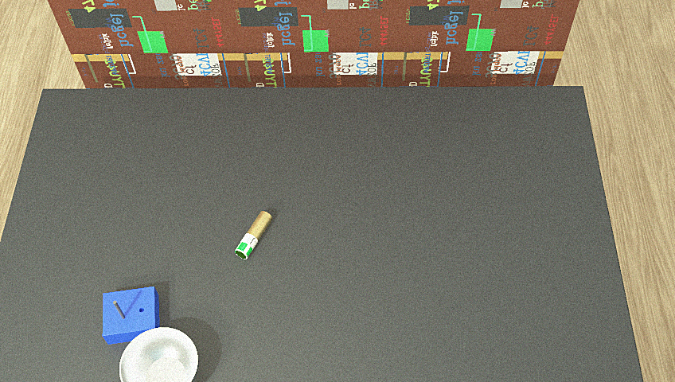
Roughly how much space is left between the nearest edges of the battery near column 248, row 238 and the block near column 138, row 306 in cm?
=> 10.7 centimeters.
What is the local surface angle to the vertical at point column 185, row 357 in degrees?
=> 46 deg.
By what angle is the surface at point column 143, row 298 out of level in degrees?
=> 0 deg.
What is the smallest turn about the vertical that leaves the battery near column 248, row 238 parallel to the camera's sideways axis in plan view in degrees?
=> 63 deg.
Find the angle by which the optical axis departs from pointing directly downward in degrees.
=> 33 deg.
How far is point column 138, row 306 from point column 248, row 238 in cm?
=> 15.7 centimeters.
